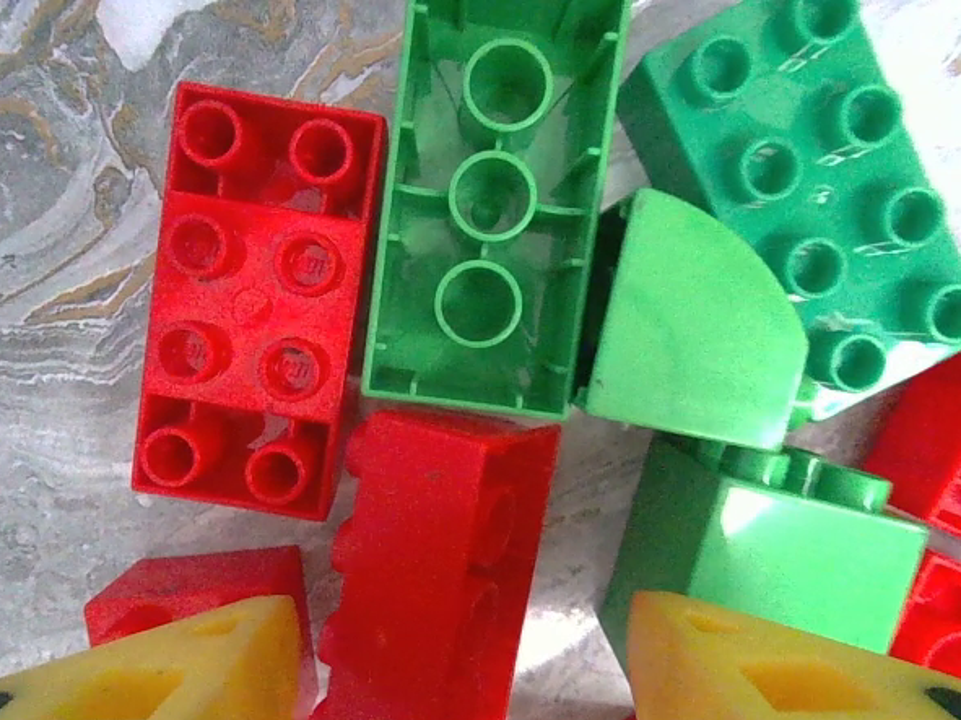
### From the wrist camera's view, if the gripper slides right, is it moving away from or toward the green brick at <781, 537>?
toward

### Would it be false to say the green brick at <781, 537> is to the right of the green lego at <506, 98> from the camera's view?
no

